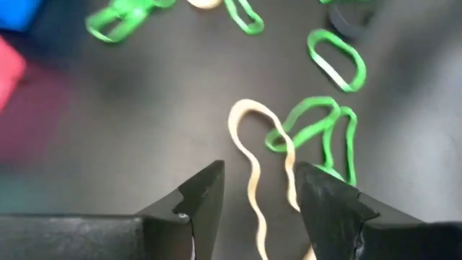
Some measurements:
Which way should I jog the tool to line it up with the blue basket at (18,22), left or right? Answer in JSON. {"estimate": "left"}
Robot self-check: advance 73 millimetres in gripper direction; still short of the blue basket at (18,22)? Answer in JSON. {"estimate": true}
